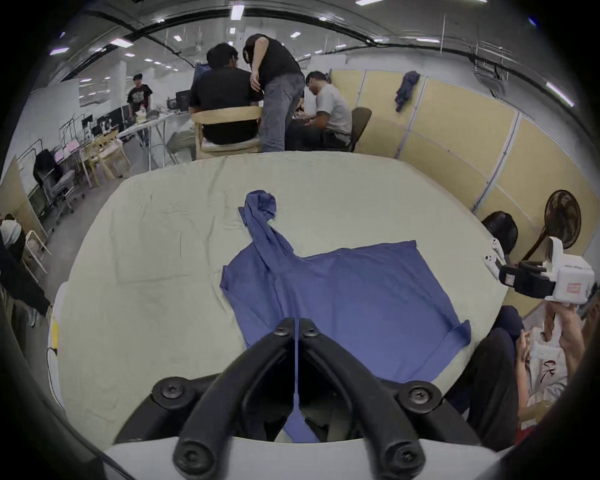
foreground pick, pixel [287, 159] vs pixel [328, 127]: pixel [287, 159]
sensor-to-pixel [160, 147] distance: 45.8 in
distance from camera to pixel [327, 252]: 17.2 in
pixel [163, 345] distance from viewpoint: 9.0 in
viewer distance to pixel [163, 328]: 9.9 in
